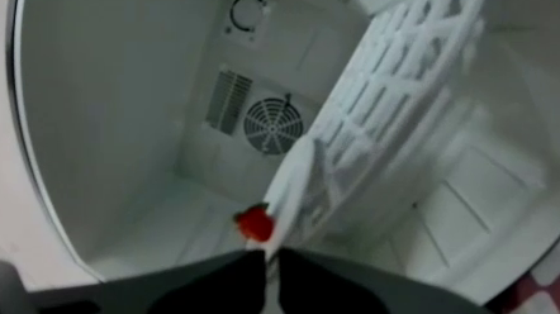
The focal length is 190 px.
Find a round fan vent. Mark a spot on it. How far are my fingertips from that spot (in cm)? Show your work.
Where the fingertips would meet: at (258, 250), depth ≈ 10.7 cm
Round fan vent: at (273, 123), depth ≈ 24.9 cm
Ahead = object depth − fingertip depth = 24.9 − 10.7 = 14.2 cm
Right of the fingertips ≈ 1.1 cm
Down from the fingertips ≈ -10.2 cm
Straight-line distance = √(ahead² + right² + down²) = √(14.2² + 1.1² + (-10.2)²) = 17.5 cm
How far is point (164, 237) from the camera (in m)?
0.234
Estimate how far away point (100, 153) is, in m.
0.143
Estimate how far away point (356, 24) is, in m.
0.180
